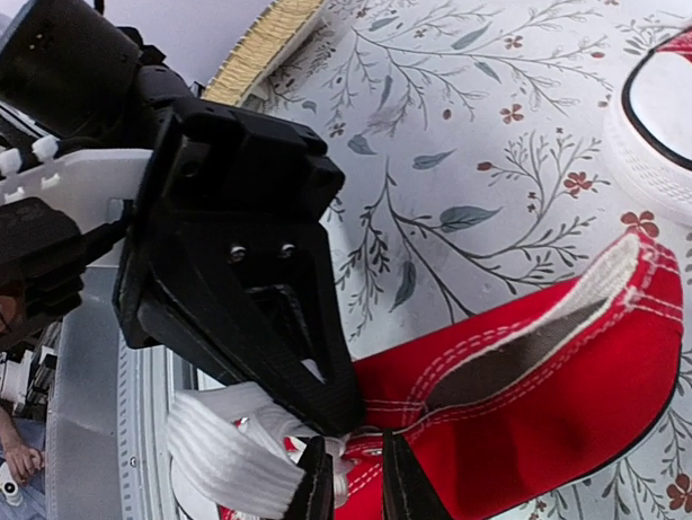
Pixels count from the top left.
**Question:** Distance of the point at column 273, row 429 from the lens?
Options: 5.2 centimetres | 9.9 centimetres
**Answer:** 9.9 centimetres

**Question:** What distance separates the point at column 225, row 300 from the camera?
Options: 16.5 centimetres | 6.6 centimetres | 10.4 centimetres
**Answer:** 10.4 centimetres

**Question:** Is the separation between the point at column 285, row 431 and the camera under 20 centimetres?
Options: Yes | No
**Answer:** Yes

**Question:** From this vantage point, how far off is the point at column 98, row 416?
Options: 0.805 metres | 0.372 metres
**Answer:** 0.372 metres

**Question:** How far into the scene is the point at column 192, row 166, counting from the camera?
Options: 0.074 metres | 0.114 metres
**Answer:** 0.114 metres

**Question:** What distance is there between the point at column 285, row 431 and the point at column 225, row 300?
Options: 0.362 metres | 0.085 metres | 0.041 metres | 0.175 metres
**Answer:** 0.041 metres

